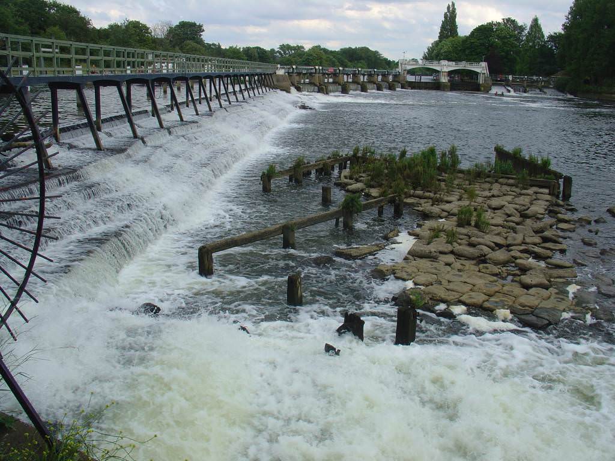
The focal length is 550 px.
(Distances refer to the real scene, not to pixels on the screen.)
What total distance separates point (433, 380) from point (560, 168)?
75.2 ft

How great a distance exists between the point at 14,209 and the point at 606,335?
11732 mm

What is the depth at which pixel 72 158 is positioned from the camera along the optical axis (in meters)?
16.2

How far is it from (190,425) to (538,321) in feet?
21.0

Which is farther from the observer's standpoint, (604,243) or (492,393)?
(604,243)

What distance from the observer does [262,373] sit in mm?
7348

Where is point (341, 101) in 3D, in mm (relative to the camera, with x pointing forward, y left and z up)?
(69938, -4337, 16542)

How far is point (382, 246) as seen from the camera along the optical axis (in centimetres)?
1357

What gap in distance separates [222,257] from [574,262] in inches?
327

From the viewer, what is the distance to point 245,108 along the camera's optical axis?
38781 mm

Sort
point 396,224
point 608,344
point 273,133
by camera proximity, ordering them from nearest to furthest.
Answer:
point 608,344
point 396,224
point 273,133

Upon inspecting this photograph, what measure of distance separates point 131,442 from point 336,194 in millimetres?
14072

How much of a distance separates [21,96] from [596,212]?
1830cm

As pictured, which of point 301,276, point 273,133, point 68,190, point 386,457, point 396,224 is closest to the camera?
point 386,457

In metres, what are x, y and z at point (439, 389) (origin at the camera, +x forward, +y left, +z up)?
(7.23, -1.75, -2.11)

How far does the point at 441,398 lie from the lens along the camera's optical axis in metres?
7.04

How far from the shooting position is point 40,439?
520 cm

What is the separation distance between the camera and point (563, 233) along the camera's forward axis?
15.3 metres

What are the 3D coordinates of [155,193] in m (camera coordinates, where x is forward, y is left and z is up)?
(15.09, 4.20, 1.02)

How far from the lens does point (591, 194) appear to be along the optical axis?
21062 mm

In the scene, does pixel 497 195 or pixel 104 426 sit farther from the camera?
pixel 497 195

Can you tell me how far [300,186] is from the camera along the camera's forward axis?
66.2 ft

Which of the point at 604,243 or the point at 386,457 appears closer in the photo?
the point at 386,457
